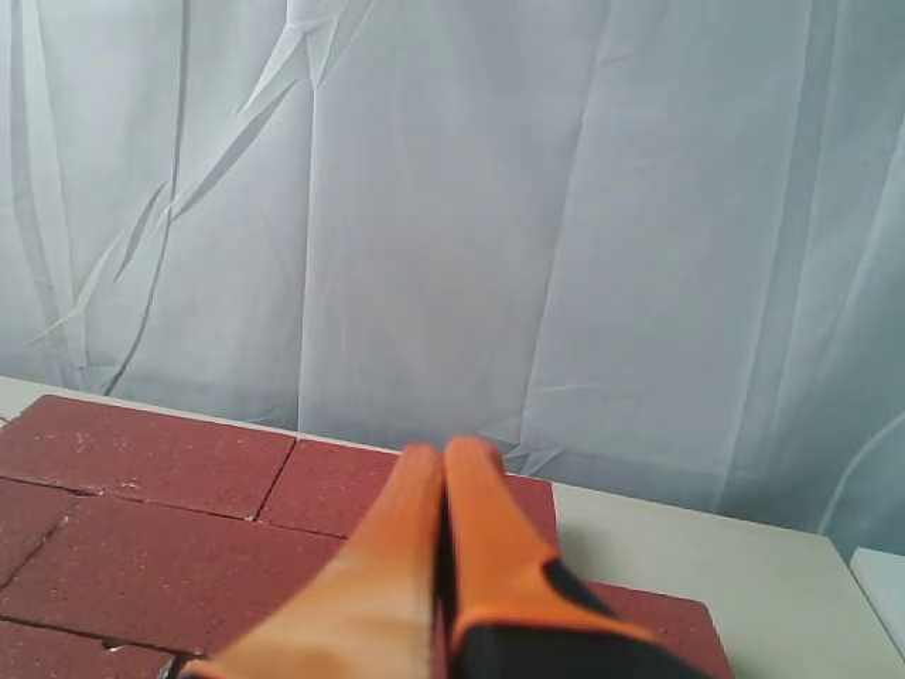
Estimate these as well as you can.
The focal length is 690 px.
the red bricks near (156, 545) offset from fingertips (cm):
left by 20.4, down by 25.7, forward by 30.8
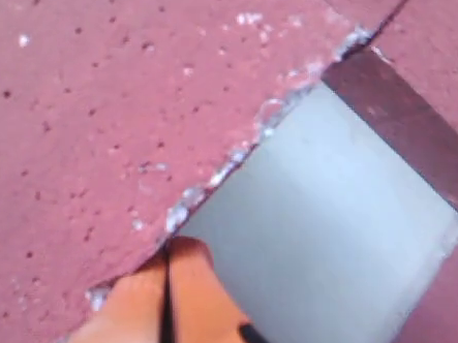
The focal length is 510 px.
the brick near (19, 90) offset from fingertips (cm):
left by 3.1, up by 4.5, forward by 0.1
